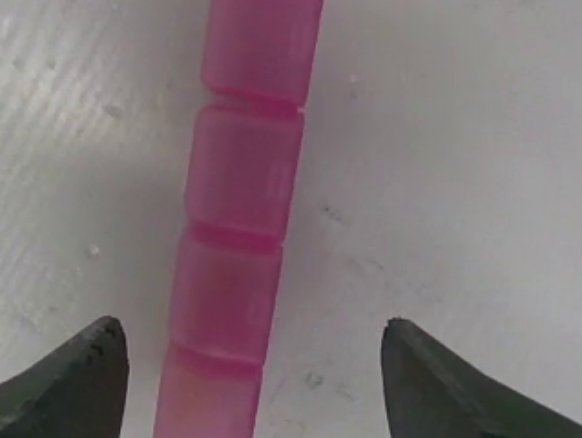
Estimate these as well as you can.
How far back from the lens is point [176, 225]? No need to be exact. 0.18 m
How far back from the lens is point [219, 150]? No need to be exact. 0.16 m
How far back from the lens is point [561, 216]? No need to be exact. 0.20 m
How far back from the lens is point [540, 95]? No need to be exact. 0.19 m
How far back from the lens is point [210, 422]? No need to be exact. 0.16 m
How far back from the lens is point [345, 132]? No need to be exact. 0.19 m
